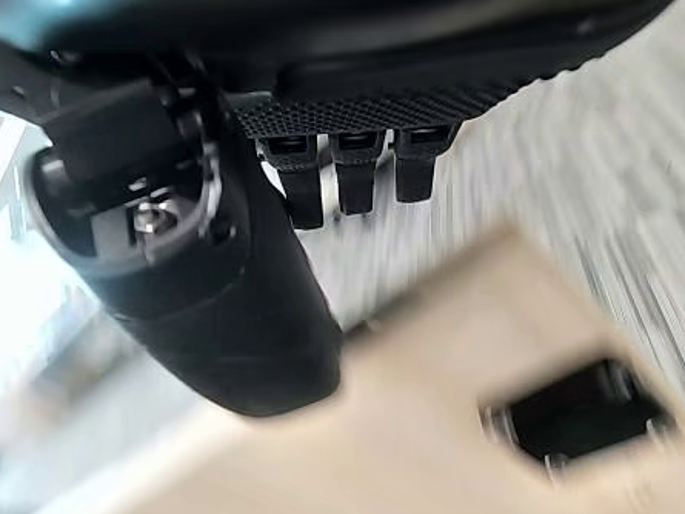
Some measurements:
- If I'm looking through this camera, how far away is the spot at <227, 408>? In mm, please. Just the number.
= 92
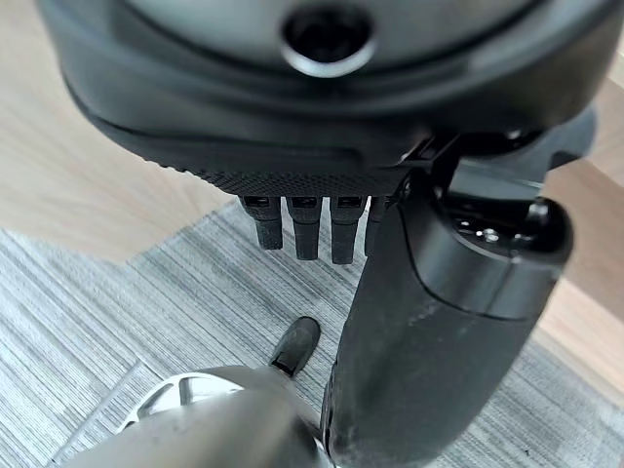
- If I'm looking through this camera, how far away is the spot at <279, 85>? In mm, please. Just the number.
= 47
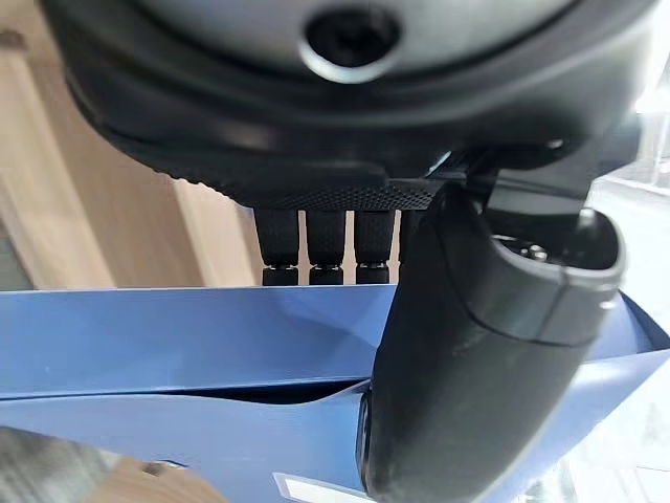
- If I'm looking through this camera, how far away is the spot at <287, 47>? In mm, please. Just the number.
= 43
